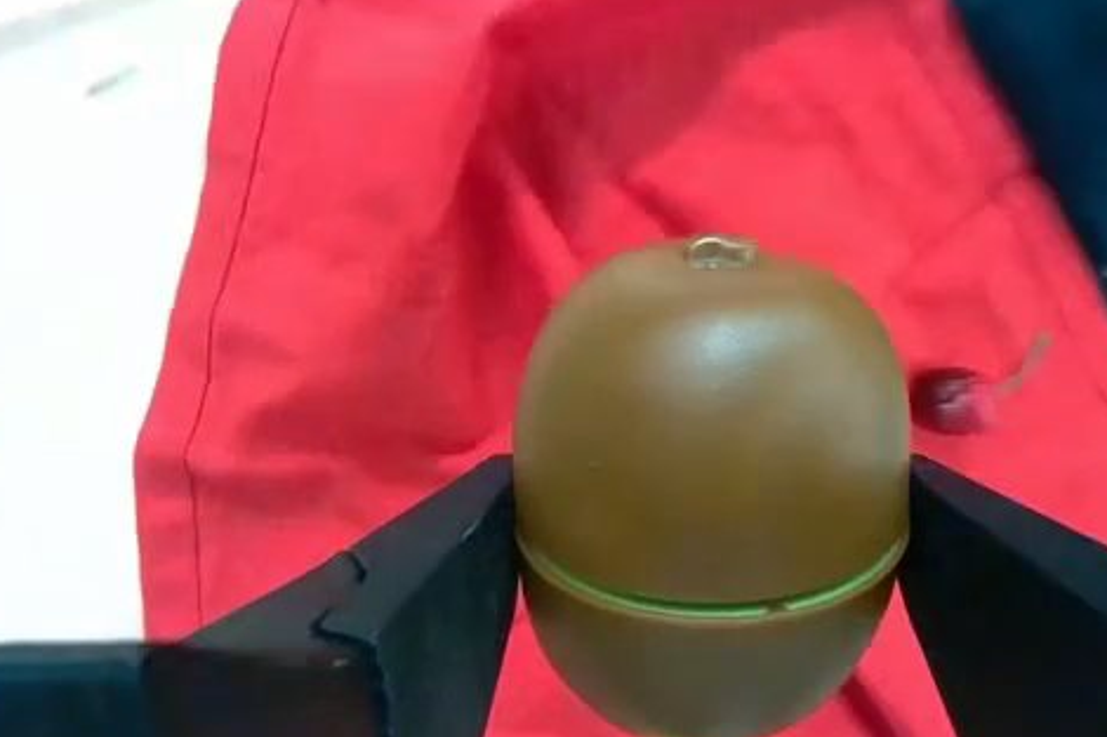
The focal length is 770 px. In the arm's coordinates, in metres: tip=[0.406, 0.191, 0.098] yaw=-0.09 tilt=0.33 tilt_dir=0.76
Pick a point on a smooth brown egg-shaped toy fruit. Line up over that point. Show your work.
Smooth brown egg-shaped toy fruit: pixel (710, 422)
Going straight down, the gripper lands at: (720, 495)
Error right in the picture ≈ -0.010 m
Error up in the picture ≈ 0.015 m
Picture right, in the arm's axes = (cos(yaw), sin(yaw)) = (cos(-0.09), sin(-0.09)) = (0.996, -0.090)
Picture up, in the arm's axes = (-sin(yaw), cos(yaw)) = (0.090, 0.996)
Move = error right × picture right + error up × picture up = -0.010 × (0.996, -0.090) + 0.015 × (0.090, 0.996) = (-0.009, 0.016) m
Goal = tip + move = (0.406, 0.191) + (-0.009, 0.016) = (0.397, 0.207) m
Length of the move = √((-0.009)² + 0.016²) = 0.018 m
Lined up already (within 0.02 m)? 0.018 < 0.02, so yes
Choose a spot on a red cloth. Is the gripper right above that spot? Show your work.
Red cloth: pixel (516, 100)
Going straight down, the gripper lands at: (720, 495)
Error right in the picture ≈ -0.024 m
Error up in the picture ≈ 0.074 m
Picture right, in the arm's axes = (cos(yaw), sin(yaw)) = (cos(-0.09), sin(-0.09)) = (0.996, -0.090)
Picture up, in the arm's axes = (-sin(yaw), cos(yaw)) = (0.090, 0.996)
Move = error right × picture right + error up × picture up = -0.024 × (0.996, -0.090) + 0.074 × (0.090, 0.996) = (-0.017, 0.076) m
Goal = tip + move = (0.406, 0.191) + (-0.017, 0.076) = (0.389, 0.267) m
Length of the move = √((-0.017)² + 0.076²) = 0.078 m
Lined up (within 0.02 m)? 0.078 ≥ 0.02, so no
